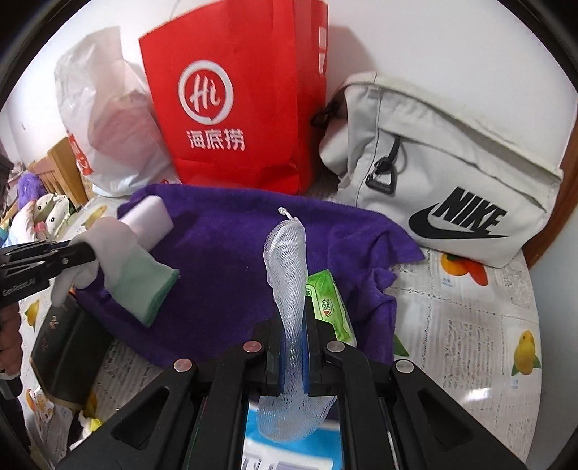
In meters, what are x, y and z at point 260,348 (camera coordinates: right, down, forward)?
(-0.012, 0.035, 0.071)

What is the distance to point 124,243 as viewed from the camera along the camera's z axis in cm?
17.7

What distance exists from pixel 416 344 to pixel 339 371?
163 mm

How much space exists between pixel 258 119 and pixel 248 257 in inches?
6.04

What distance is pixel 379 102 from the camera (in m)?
0.176

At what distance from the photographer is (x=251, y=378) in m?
0.060

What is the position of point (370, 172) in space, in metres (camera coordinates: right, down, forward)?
(0.083, -0.079, 0.221)

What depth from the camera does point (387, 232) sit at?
215 millimetres

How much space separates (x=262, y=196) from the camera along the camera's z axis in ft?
0.845

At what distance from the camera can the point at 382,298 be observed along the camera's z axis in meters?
0.164

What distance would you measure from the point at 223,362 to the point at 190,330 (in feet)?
0.495

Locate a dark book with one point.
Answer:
(65,347)

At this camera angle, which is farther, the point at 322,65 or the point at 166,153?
the point at 166,153

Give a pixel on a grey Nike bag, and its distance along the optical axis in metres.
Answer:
[451, 180], 0.175 metres

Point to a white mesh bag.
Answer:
[287,260]

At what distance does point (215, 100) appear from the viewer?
0.205m

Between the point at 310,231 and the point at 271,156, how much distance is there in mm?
99

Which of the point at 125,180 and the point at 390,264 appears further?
the point at 125,180

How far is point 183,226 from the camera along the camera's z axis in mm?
272
